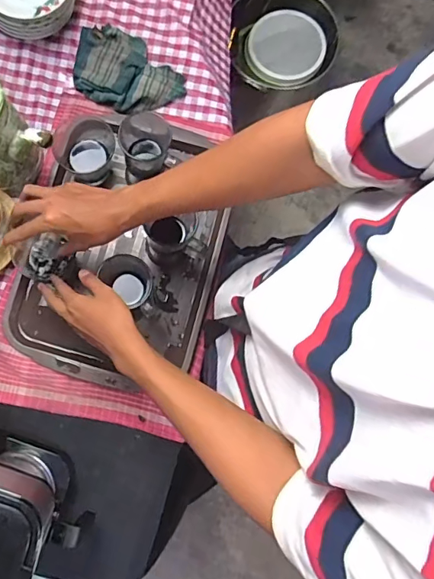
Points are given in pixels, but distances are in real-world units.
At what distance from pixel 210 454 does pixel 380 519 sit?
0.557 feet

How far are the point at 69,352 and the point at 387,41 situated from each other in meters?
1.725

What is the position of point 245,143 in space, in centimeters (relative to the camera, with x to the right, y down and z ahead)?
(1.9, -13.5, 42.3)

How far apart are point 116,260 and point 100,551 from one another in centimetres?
43.0

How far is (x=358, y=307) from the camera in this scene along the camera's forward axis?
0.327m

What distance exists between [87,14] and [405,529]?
33.78 inches

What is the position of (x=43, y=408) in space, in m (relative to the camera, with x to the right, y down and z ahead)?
(-0.282, 0.185, 0.698)

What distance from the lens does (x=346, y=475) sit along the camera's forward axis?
30.7 cm

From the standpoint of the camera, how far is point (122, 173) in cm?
77.3

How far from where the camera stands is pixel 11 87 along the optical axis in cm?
75.2

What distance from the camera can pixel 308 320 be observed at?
0.358 metres

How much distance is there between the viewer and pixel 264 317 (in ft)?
1.265

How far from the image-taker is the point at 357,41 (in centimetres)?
178.5

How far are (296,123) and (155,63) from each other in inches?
19.28

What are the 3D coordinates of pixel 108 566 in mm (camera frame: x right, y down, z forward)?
(-169, 403, 677)

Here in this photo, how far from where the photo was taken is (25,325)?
2.287ft

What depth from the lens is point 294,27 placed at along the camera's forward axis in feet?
4.473
